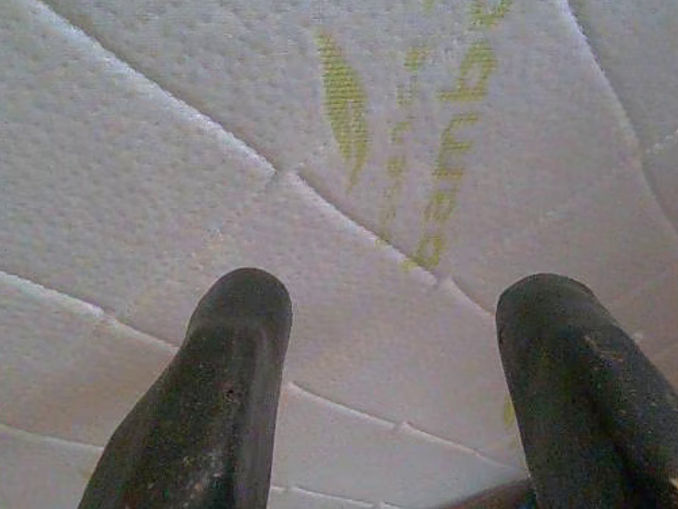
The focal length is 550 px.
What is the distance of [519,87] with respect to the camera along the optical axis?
0.664 feet

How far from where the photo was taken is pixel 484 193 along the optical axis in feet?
0.777

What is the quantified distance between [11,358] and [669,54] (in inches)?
12.34

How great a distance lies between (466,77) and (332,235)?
0.085 m

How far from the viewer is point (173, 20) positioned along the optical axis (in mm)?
167

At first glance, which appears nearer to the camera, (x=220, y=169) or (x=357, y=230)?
(x=220, y=169)

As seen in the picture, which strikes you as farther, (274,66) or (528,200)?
(528,200)

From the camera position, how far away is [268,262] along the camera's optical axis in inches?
9.64

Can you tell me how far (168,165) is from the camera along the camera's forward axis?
202 millimetres

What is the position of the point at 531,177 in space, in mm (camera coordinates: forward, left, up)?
(234, -82, 33)

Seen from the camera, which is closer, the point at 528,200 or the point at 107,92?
the point at 107,92

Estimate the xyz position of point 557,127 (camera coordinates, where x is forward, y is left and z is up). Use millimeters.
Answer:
(218, -87, 51)

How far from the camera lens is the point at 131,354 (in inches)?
10.84

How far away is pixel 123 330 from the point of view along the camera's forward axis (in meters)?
0.261

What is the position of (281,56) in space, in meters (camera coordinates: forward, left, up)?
(0.180, 0.019, 0.064)

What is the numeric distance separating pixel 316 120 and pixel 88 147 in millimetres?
79

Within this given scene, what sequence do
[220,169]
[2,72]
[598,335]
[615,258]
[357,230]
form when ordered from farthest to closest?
[615,258], [357,230], [220,169], [2,72], [598,335]

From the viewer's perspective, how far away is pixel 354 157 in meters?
0.213

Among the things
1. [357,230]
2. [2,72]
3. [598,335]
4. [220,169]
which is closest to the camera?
[598,335]

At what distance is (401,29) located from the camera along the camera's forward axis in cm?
18.0

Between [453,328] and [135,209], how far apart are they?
17.7 centimetres

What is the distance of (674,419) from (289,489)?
407mm
